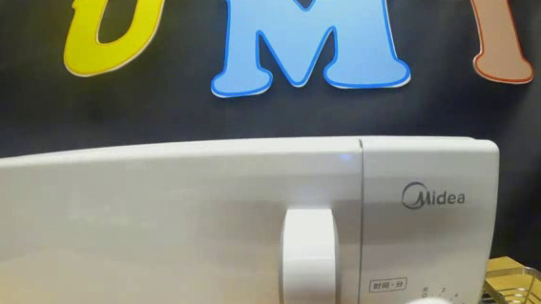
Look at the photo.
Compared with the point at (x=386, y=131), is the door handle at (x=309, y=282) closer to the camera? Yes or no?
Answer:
Yes
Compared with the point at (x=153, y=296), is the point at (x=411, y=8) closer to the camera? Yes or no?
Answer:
No
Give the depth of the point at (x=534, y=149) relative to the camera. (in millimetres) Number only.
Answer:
415
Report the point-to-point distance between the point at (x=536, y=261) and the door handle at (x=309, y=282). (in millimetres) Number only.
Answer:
646
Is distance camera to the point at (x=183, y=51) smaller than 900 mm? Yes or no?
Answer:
Yes
